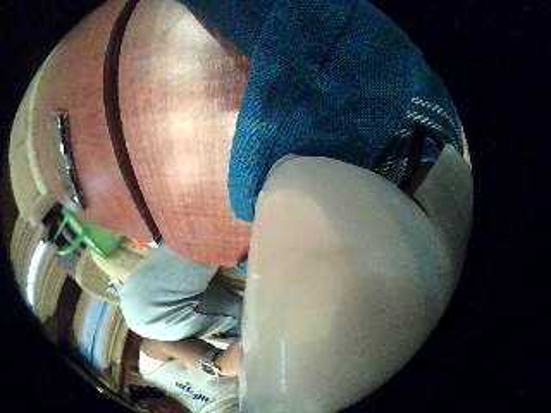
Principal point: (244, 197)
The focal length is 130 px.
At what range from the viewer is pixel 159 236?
0.169 m
